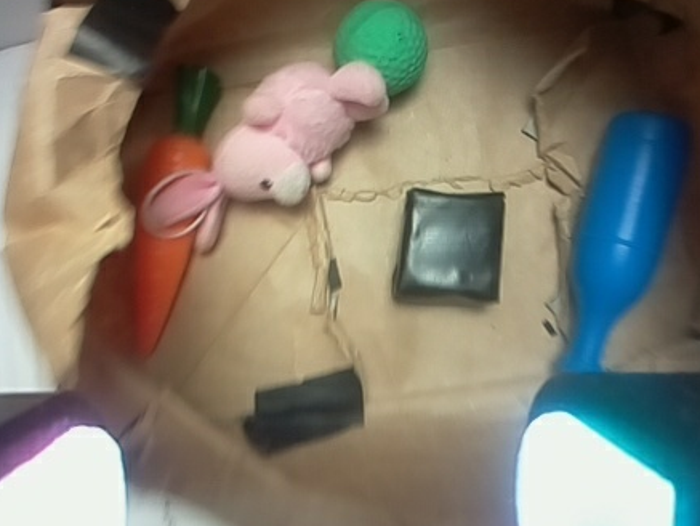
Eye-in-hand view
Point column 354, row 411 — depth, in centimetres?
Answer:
23.3
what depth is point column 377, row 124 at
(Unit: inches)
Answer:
9.6
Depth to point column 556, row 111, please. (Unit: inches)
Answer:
9.4
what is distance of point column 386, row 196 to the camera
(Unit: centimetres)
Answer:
24.2
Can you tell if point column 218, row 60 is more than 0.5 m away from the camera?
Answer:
Nope.
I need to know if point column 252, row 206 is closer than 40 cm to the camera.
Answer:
Yep.
